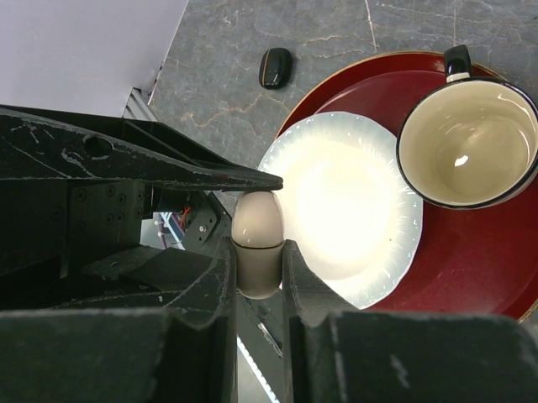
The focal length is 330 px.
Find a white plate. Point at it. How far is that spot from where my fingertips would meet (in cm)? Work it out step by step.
Where the fingertips would meet: pixel (263, 248), depth ≈ 14.9 cm
White plate: pixel (351, 213), depth ≈ 35.2 cm
Forward = object depth - fingertip depth = 35.2 - 14.9 = 20.3 cm
Right of the fingertips ≈ 9.2 cm
Down from the fingertips ≈ -0.8 cm
Total distance = √(forward² + right² + down²) = √(20.3² + 9.2² + (-0.8)²) = 22.3 cm
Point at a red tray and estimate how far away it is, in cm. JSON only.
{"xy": [475, 264], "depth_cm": 28.7}
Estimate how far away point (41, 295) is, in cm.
12.9
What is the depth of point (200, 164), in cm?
15.1
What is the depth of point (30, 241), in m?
0.128
